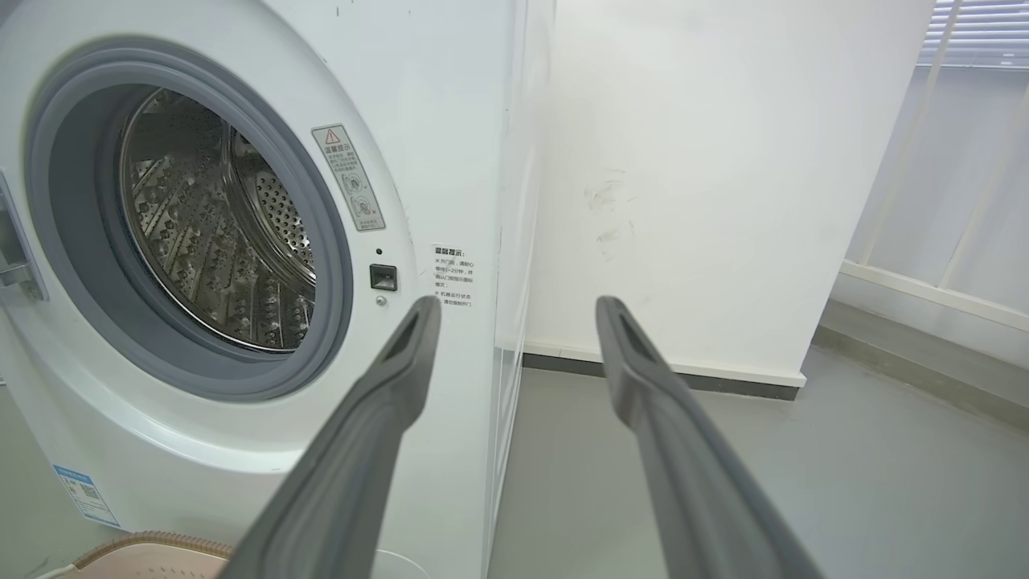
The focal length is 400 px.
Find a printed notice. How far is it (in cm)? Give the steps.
Pixel: (455, 266)
Edges: (453, 248), (456, 306)
Apparent size = sqrt((456 - 453)^2 + (306 - 248)^2) = 58 px
True size ≈ 4.8 cm
Distance from the camera = focal length * true size / apparent size = 400 * 4.8 / 58 = 33.1 cm
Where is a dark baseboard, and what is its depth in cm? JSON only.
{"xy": [544, 363], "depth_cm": 105.7}
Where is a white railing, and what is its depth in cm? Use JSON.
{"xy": [912, 286], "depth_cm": 119.1}
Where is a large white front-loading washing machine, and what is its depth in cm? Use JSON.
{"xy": [269, 153], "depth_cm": 30.4}
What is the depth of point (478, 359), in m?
0.335
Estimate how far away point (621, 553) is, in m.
0.615
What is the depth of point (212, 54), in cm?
28.2
